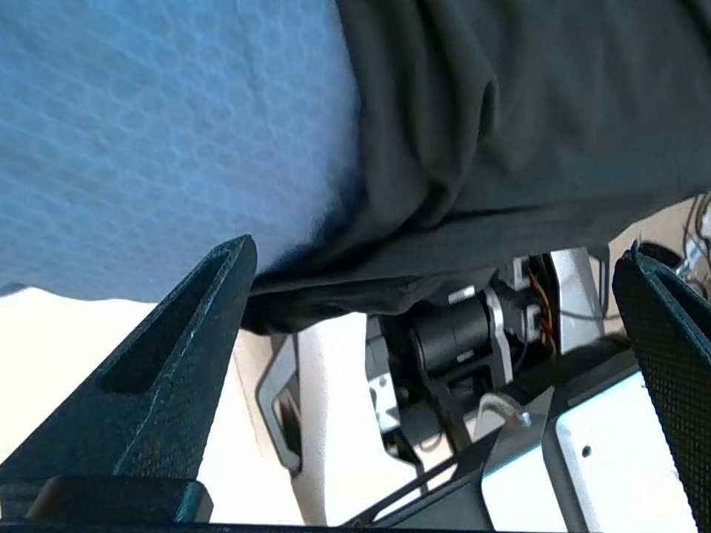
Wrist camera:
Estimate depth: the point at (x=408, y=87).
Answer: 18.5 centimetres
depth check: the point at (x=294, y=158) vs the point at (x=378, y=377), which is farther
Answer: The point at (x=378, y=377)
Based on this photo, what's the distance between the point at (x=602, y=35) and the point at (x=392, y=69)?
Answer: 9.1 centimetres
Would you say the point at (x=392, y=69) or the point at (x=466, y=241) is farther from the camera?
Answer: The point at (x=466, y=241)
How far apart are the point at (x=294, y=158) and the point at (x=463, y=191) in real space, point to point?
Answer: 7.6 centimetres
depth from camera for the point at (x=602, y=35)
Answer: 19.1 centimetres
Range to the point at (x=463, y=191)?
Answer: 21.5 centimetres
Could you tell me how far apart the point at (x=378, y=377) and the point at (x=466, y=241) really are?
Answer: 37.5 centimetres
